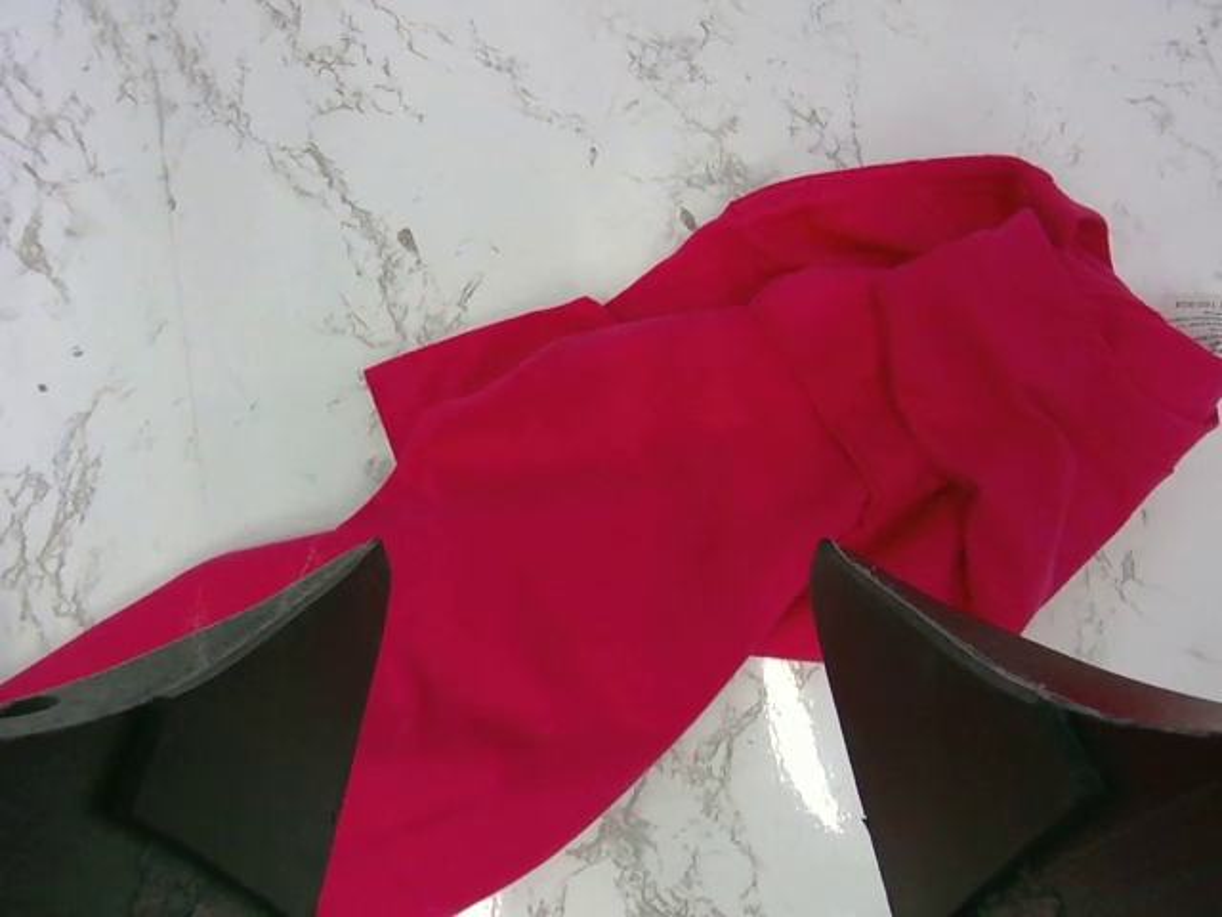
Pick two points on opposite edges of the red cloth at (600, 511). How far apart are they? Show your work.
True span ≈ 17.6 cm
Opposite edges: (506, 324), (700, 709)
Apparent span = √((700 - 506)² + (709 - 324)²) = 431 px
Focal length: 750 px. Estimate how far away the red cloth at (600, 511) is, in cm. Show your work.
Distance = focal length · true span / apparent span = 750 · 17.6 / 431 = 30.6 cm
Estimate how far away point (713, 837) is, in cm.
28.7
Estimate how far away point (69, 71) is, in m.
0.374
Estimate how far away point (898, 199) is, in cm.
30.6
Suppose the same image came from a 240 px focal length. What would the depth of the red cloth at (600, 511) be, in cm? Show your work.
Distance = focal length · true span / apparent span = 240 · 17.6 / 431 = 9.8 cm
